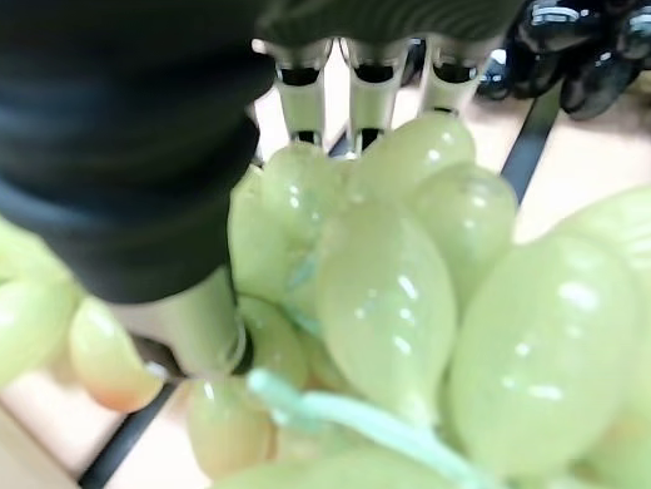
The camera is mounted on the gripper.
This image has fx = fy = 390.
1. Depth check: is point (453, 235) in front of point (157, 287) from the camera's point of view?
No.
2. Find the distance between point (522, 306) and the camera. Answer in mm.
78 mm.
3. Camera-to-point (291, 186) range, in mm?
128 mm.
4. dist point (157, 287) to point (522, 306), in mm?
69 mm.
5. Give me the range from the camera to point (437, 369). Answer in mm.
78 mm.
6. What's the depth of point (374, 433) in this frame, in mm?
76 mm.
